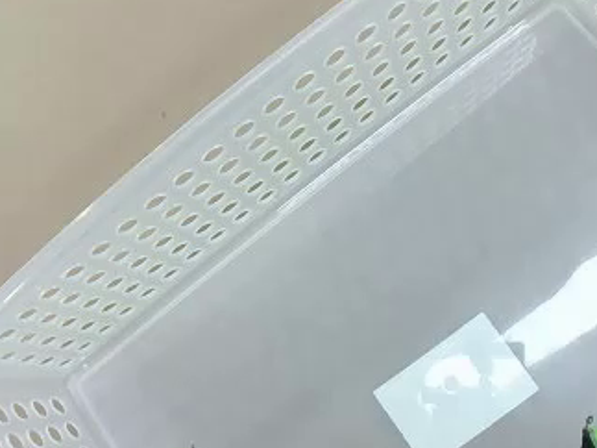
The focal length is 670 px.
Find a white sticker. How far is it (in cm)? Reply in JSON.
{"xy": [470, 380], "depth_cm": 23.9}
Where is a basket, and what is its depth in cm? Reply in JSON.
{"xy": [498, 208], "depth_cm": 24.6}
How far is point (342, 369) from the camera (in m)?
0.246
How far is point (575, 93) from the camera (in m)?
0.247
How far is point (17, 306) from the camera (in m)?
0.197
